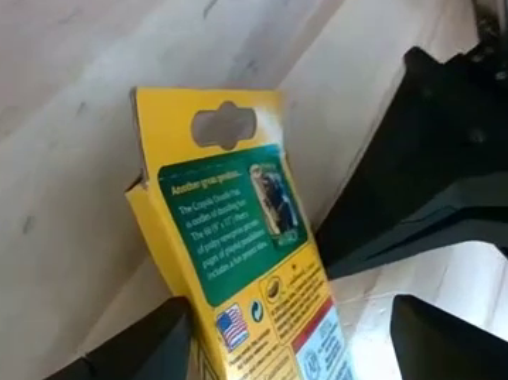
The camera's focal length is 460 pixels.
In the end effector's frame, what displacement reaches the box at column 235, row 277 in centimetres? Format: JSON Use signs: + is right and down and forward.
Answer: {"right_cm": -1.7, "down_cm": -0.7, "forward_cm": 1.1}
